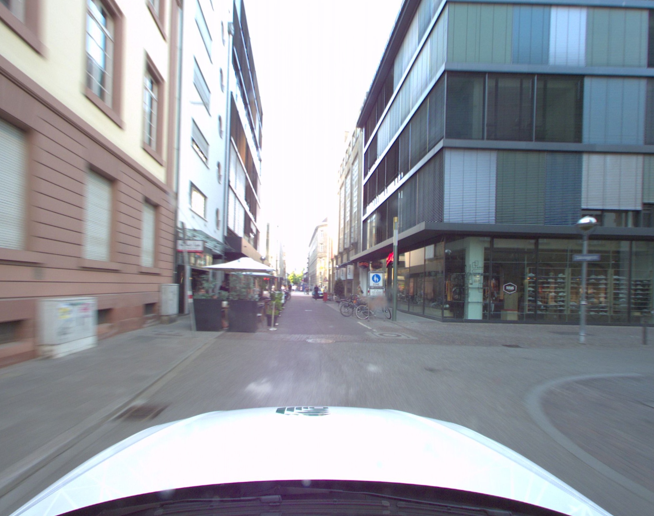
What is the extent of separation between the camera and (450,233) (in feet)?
47.4

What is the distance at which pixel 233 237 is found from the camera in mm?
24905

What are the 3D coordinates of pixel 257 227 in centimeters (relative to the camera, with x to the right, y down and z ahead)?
(-841, -351, 3764)

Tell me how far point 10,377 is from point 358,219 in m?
31.4

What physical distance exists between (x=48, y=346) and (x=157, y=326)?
15.9ft

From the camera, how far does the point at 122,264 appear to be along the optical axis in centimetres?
829

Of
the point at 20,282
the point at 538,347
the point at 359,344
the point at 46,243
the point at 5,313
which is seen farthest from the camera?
the point at 538,347

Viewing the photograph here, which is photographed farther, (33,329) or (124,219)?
(124,219)

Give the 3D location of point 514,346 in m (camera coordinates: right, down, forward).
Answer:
(5.34, 2.56, 9.62)

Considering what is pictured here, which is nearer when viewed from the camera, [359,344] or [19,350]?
[19,350]

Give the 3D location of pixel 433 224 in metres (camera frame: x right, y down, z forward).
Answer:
(4.27, -1.28, 13.74)

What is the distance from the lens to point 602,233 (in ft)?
47.7

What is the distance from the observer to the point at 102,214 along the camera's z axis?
7.85 metres

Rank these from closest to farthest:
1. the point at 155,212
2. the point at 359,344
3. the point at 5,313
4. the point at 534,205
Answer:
the point at 5,313
the point at 359,344
the point at 155,212
the point at 534,205

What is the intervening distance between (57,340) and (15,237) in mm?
1954

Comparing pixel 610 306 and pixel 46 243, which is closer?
pixel 46 243

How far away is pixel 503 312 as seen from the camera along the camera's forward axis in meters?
15.1

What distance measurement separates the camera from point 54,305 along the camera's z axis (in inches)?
214

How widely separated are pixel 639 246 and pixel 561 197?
400 cm

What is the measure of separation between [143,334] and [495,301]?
14.2m

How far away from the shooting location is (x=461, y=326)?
13.2 metres

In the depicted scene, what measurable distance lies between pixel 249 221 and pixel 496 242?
73.8ft

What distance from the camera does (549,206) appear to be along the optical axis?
15.0 metres
